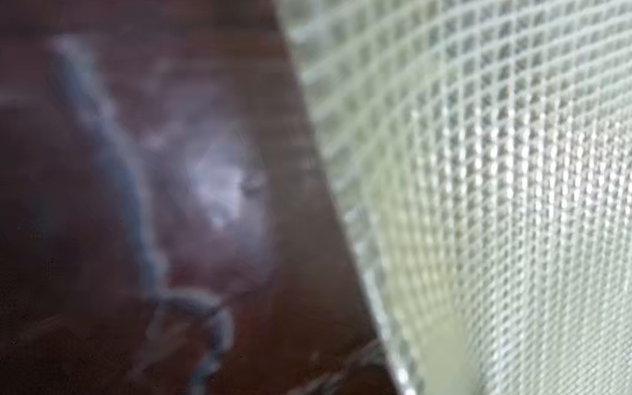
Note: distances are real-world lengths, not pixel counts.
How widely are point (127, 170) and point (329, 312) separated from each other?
0.03 m

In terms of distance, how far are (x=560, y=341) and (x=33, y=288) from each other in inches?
3.56

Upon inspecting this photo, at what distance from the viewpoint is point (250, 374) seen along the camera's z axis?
0.213 ft

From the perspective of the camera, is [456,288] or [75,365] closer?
[75,365]

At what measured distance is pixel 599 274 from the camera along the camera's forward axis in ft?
0.32

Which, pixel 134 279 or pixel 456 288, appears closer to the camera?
pixel 134 279

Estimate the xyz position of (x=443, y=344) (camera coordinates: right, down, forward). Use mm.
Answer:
(20, 21, 78)

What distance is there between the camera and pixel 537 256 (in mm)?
83

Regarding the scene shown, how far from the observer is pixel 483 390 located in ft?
0.29

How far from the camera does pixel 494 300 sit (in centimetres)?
8.1

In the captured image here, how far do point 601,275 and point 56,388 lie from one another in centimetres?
9.2

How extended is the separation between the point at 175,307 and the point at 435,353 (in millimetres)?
39

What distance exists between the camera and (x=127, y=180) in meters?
0.05

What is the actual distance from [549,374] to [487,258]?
1.76 inches

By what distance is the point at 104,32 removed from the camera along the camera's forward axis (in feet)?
0.14

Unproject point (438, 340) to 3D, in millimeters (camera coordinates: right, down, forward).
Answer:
(19, 20, 77)

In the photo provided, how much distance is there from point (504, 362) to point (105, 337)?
0.215 ft

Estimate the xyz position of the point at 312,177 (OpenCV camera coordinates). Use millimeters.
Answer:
(0, -2, 57)

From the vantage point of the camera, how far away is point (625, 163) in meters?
0.08

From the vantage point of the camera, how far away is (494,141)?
66 mm

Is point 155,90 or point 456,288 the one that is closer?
point 155,90
